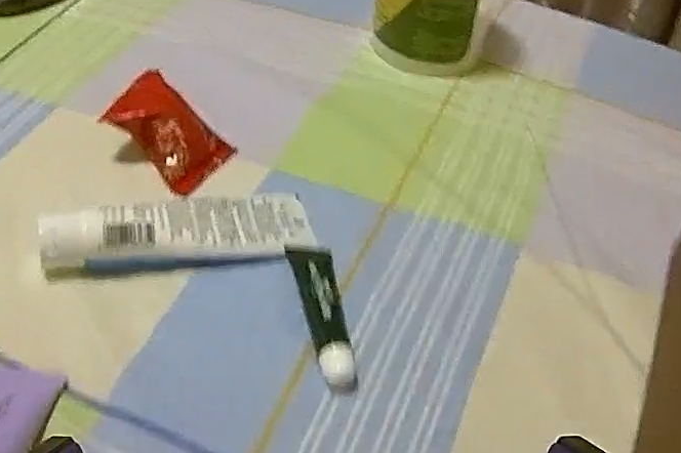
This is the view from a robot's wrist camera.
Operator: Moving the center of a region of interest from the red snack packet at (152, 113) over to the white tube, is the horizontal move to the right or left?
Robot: right
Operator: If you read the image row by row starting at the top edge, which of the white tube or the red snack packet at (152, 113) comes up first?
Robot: the red snack packet
